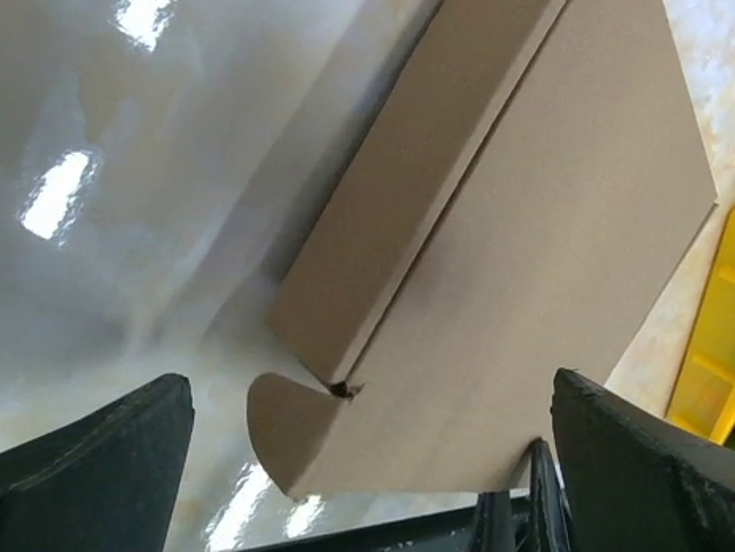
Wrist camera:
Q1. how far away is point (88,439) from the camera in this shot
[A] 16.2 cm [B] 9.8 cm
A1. [B]

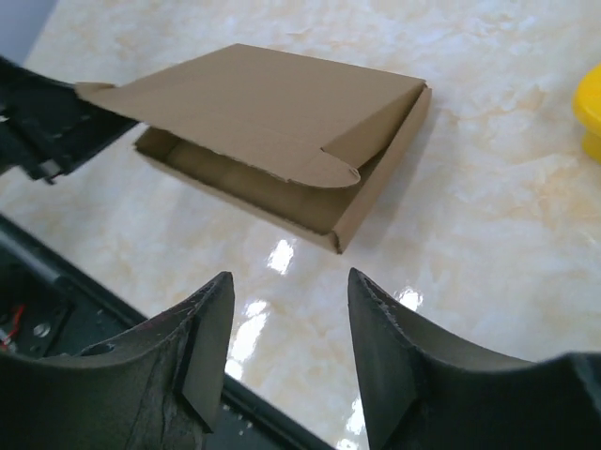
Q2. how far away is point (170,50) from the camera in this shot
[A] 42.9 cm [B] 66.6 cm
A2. [A]

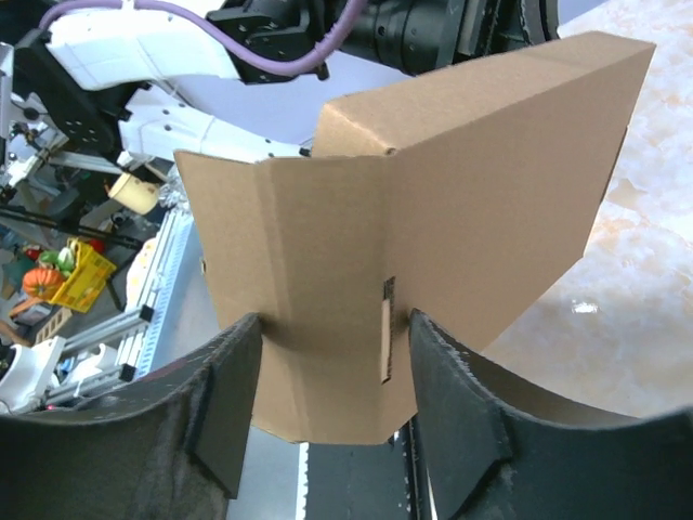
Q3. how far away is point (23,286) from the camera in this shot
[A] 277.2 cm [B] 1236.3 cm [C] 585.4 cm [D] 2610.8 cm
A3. [A]

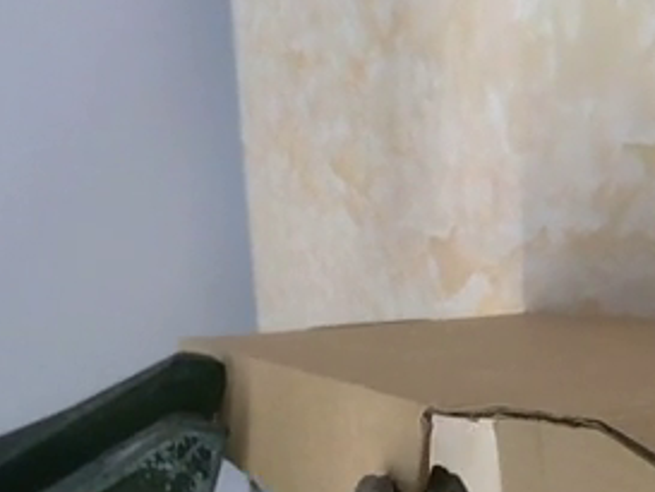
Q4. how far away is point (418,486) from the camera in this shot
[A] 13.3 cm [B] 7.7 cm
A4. [A]

